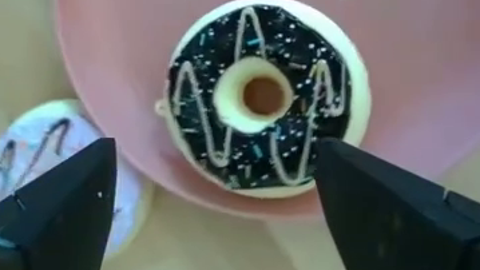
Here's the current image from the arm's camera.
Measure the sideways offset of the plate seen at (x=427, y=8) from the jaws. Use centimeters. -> 9.0cm right
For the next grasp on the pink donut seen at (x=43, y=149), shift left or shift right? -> left
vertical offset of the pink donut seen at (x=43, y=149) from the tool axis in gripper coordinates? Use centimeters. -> 4.4cm down
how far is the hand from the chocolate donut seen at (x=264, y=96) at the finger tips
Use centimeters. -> 7.7cm
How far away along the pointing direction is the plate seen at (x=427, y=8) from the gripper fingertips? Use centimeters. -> 8.5cm
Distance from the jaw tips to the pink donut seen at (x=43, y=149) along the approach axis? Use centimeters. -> 8.9cm
